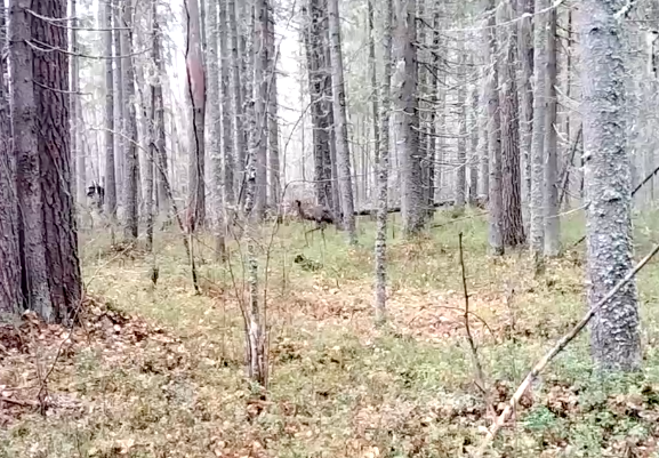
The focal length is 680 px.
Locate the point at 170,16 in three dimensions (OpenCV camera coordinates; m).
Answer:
(-4.53, -6.07, 19.42)

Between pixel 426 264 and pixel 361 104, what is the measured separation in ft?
39.1

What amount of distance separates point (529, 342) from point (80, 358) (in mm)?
4162

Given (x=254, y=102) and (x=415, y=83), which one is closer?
(x=254, y=102)

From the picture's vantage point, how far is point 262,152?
15795mm

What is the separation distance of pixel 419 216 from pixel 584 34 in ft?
29.2

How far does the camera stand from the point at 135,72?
598 inches

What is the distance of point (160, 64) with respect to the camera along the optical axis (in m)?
17.2

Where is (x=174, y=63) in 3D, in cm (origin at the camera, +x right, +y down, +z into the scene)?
(-548, -585, 2399)

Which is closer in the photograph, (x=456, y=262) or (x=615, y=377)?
(x=615, y=377)

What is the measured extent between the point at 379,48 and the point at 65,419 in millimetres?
17458

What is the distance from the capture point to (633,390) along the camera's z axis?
4.38 metres

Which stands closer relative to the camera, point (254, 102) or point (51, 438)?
point (51, 438)

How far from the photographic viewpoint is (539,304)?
789 cm

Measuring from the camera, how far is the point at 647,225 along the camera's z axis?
693cm

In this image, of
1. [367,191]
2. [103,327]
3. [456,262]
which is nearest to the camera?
[103,327]

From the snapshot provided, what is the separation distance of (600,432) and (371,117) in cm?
1980

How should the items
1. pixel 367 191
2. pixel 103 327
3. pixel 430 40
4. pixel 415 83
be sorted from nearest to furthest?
1. pixel 103 327
2. pixel 415 83
3. pixel 430 40
4. pixel 367 191

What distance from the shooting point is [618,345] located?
4.87 meters

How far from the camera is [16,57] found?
22.4 ft

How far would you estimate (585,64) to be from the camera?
16.1 feet

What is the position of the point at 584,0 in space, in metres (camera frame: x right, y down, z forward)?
(1.85, -1.66, 4.86)

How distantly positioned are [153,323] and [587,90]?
16.8 feet
